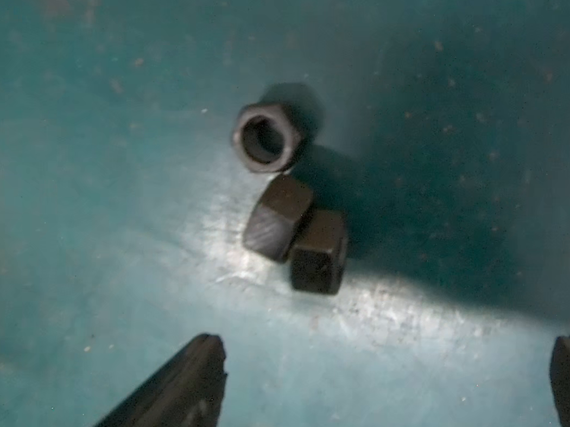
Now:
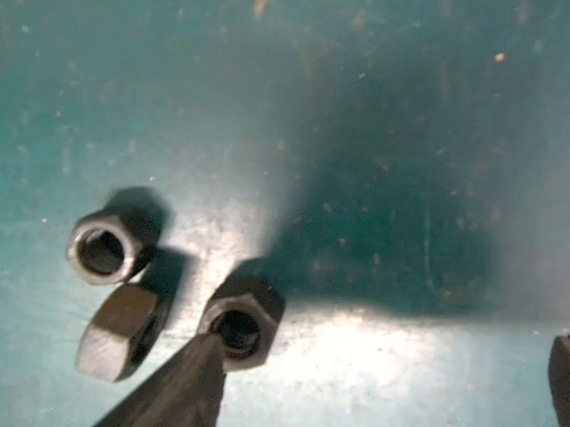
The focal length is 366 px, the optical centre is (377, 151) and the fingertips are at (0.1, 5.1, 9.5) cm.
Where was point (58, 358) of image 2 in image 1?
[208, 244]
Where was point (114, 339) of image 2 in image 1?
[280, 221]
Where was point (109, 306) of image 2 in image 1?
[271, 192]
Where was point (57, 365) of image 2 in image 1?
[207, 250]
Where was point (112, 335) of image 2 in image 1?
[278, 216]
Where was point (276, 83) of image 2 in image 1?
out of view
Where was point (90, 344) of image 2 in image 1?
[257, 222]
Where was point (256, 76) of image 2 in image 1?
out of view
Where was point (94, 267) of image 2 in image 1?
[254, 155]
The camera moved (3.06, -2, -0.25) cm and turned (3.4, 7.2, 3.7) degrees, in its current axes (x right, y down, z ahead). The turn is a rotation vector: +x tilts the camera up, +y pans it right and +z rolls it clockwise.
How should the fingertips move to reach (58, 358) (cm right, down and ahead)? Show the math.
Same point in image 1: (208, 244)
Lens distortion: small
Without the rotation = (208, 244) rotated by (-3.4, -7.2, -3.7) degrees = (152, 288)
Shift in x = 152 - 58 = 94 px
Pixels from centre = 152 - 377 = -225 px
Depth = (focal length * move right - pixels from centre * move ahead) / shift = (366 * 3.06 - (-225) * (-0.25)) / 94 = (1119.96 - 56.25) / 94 = 1063.71 / 94 = 11.3 cm
Right of the camera: about -9.9 cm
Down from the camera: about 6.0 cm
Offset = (right, down, depth) - fingertips = (-9.9, 6.0, 11.3) - (0.1, 5.1, 9.5) = (-10.0, 0.9, 1.8) cm
Between the fingers? no
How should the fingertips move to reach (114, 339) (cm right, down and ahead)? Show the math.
Same point in image 1: (280, 221)
Lens distortion: small
Without the rotation = (280, 221) rotated by (-3.4, -7.2, -3.7) degrees = (233, 255)
Shift in x = 233 - 114 = 119 px
Pixels from centre = 233 - 377 = -144 px
Depth = (focal length * move right - pixels from centre * move ahead) / shift = (366 * 3.06 - (-144) * (-0.25)) / 119 = (1119.96 - 36) / 119 = 1083.96 / 119 = 9.1 cm
Right of the camera: about -6.5 cm
Down from the camera: about 4.4 cm
Offset = (right, down, depth) - fingertips = (-6.5, 4.4, 9.1) - (0.1, 5.1, 9.5) = (-6.6, -0.7, -0.4) cm
Between the fingers? no
